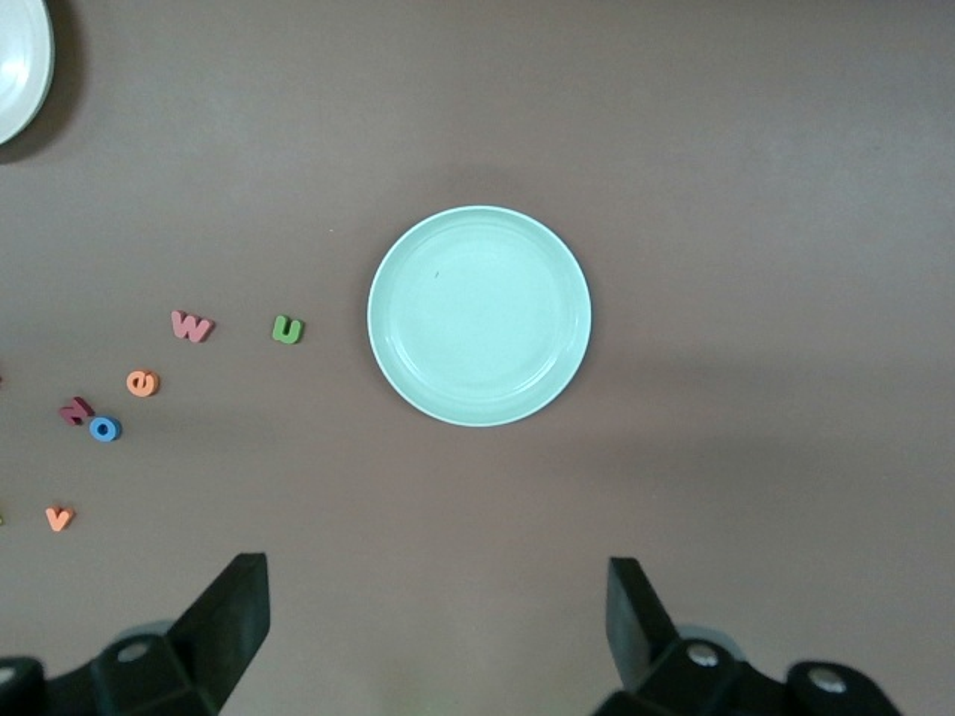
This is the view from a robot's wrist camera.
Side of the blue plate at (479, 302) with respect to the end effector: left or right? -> Right, as far as I can tell.
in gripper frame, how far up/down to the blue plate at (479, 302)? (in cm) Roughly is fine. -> Go 7 cm up.
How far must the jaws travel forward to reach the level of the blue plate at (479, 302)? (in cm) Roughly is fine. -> 38 cm ahead.
